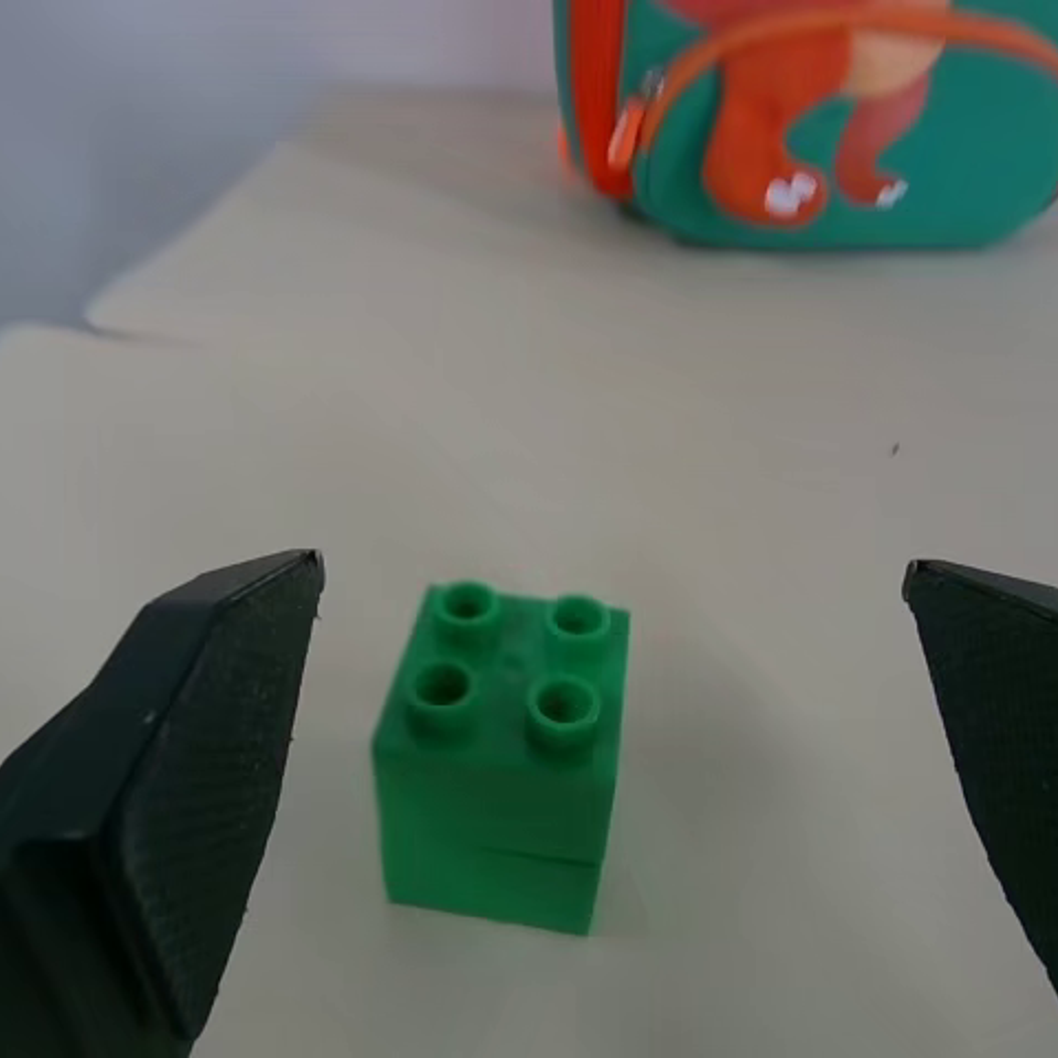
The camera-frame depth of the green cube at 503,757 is 109 millimetres.
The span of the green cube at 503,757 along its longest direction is 47 millimetres.
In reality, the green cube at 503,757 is 31 millimetres wide.
